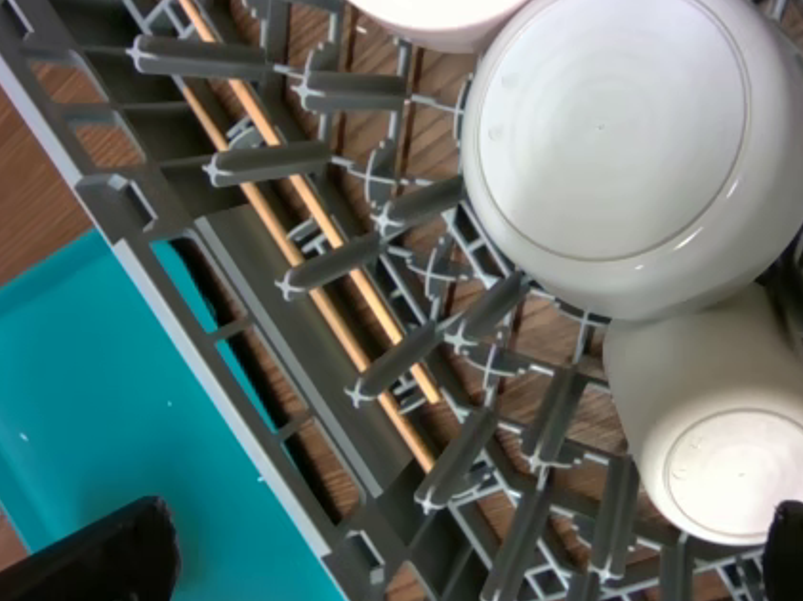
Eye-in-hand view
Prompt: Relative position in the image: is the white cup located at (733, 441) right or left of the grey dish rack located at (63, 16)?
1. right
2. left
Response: 1

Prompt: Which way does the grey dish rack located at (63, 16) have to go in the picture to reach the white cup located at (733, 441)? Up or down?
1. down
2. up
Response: 1

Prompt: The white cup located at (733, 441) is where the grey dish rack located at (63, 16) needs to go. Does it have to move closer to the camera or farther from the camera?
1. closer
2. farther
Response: 1

